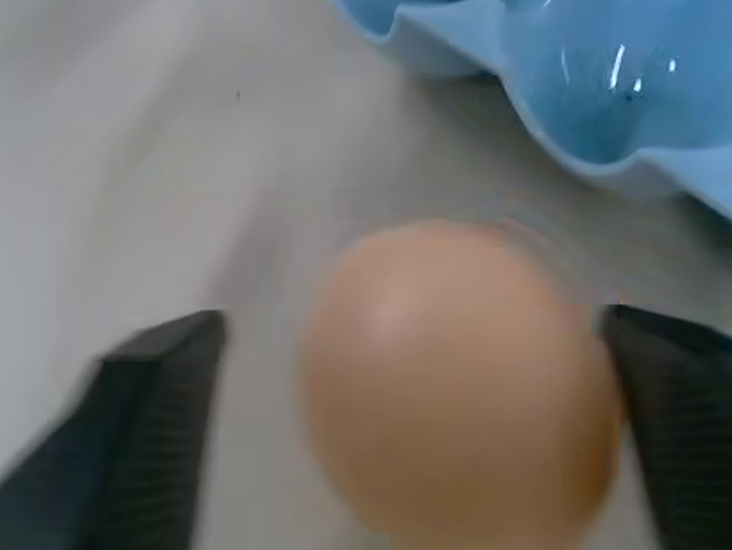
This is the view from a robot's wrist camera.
**How far away from the viewer does pixel (437,171) sit in mm?**
151 millimetres

**State how much farther from the camera pixel (222,169) is than pixel (473,359). I need it in mm.**
73 millimetres

**how far past pixel (391,266) is pixel (374,172), depth-wise
I need it in mm.**
58 millimetres

**Tell me the distance from the camera to pixel (312,156). I need it in mm.**
157 millimetres

**Work out how far pixel (215,95) is from the camera's viewpoint. I need it in mm.**
169 millimetres

**Determine the distance from pixel (374,172) to pixel (437,171). I need it in mm.**
13 millimetres

